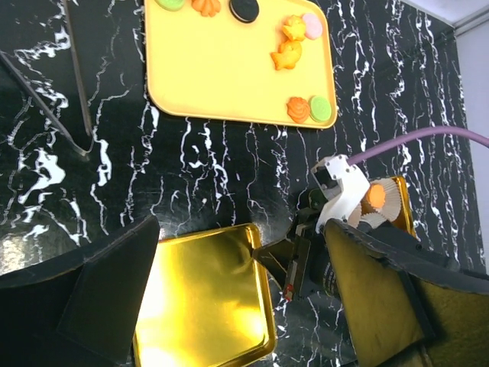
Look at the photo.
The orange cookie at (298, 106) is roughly 4 centimeters across.
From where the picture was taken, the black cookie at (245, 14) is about 44 centimeters away.
